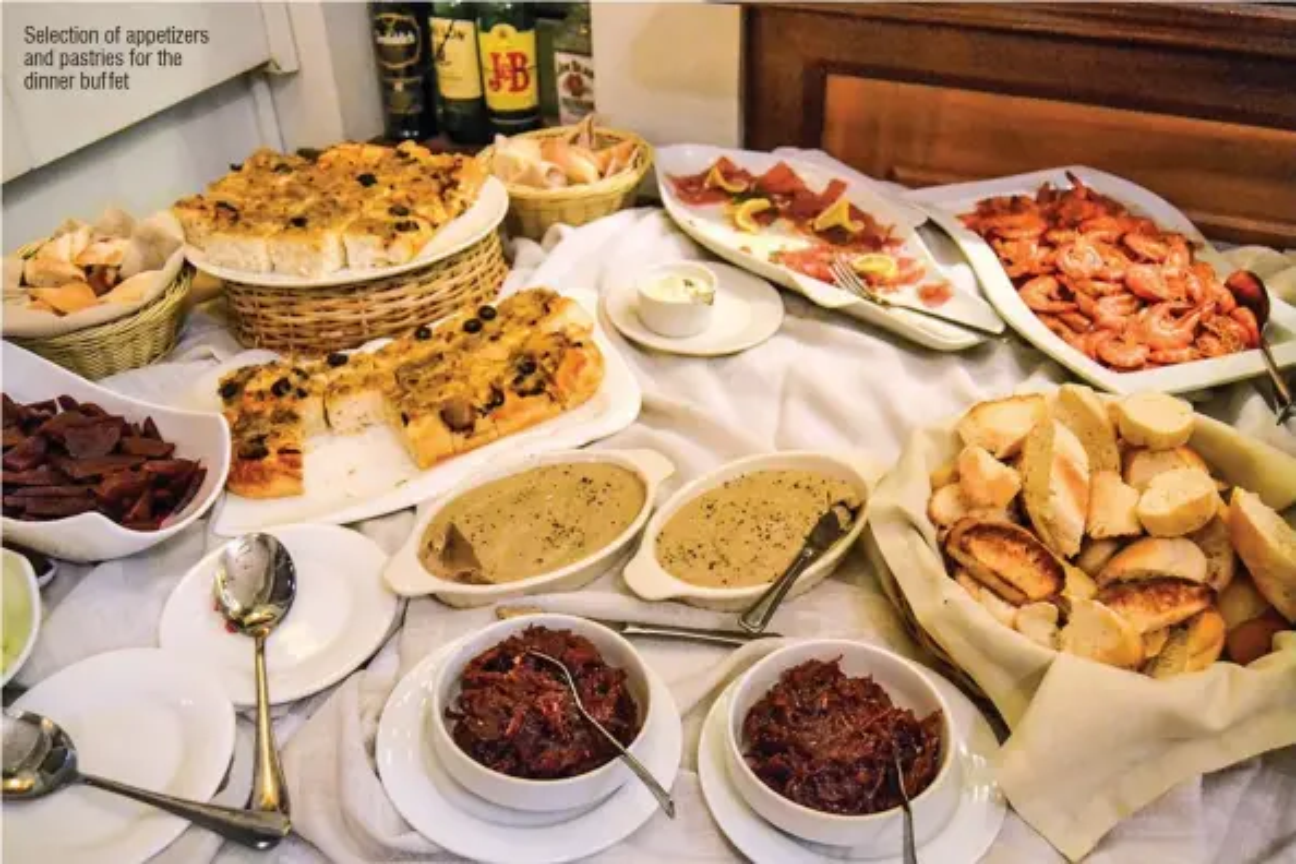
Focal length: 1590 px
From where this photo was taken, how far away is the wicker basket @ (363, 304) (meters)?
1.367
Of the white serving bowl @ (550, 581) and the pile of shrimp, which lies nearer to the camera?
white serving bowl
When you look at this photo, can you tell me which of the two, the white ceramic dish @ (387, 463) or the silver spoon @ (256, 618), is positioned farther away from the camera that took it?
white ceramic dish
